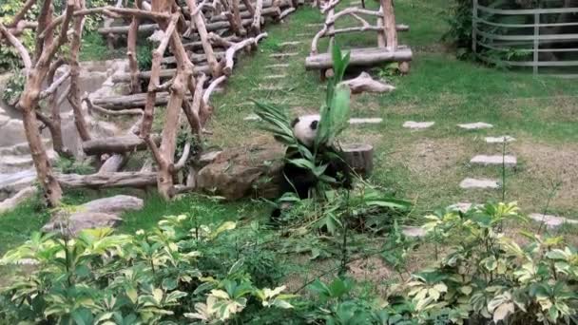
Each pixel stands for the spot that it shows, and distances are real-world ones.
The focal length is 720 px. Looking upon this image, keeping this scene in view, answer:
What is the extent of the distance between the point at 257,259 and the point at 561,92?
6.22m

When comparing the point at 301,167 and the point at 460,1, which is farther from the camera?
the point at 460,1

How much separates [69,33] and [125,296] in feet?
15.9

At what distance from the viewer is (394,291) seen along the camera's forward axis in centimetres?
369

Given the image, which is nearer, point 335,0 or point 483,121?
point 483,121

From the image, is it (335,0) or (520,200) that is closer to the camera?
(520,200)

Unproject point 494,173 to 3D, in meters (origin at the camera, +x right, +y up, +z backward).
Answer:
(1.75, -0.09, -6.08)

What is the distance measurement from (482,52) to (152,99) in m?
5.85

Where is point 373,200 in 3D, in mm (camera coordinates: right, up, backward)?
(588, -262, -5008)

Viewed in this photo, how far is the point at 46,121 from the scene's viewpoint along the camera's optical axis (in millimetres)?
7215

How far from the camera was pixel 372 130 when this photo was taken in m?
7.65

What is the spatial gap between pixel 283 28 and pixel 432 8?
3.05 m

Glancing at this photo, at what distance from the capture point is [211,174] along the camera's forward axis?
589cm

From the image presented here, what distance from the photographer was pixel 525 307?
328 centimetres

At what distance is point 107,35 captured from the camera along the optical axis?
1184 cm

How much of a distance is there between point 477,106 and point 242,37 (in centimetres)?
457

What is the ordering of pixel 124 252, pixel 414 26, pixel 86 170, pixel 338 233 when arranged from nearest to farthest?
1. pixel 124 252
2. pixel 338 233
3. pixel 86 170
4. pixel 414 26

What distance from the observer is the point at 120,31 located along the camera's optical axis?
1162 cm

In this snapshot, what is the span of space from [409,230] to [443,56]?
6.17 m

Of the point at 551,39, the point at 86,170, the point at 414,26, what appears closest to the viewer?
the point at 86,170

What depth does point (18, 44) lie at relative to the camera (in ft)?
20.5

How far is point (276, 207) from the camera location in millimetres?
5305

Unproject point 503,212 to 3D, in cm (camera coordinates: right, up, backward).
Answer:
(109, -25, -364)
